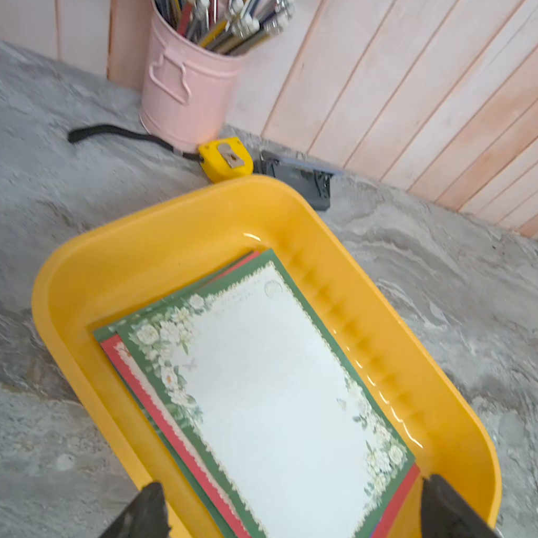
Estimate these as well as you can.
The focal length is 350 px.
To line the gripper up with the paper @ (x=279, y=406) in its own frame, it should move 1.4 centimeters left and 13.7 centimeters down.
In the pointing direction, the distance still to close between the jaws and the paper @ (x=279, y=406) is 17.3 centimeters.
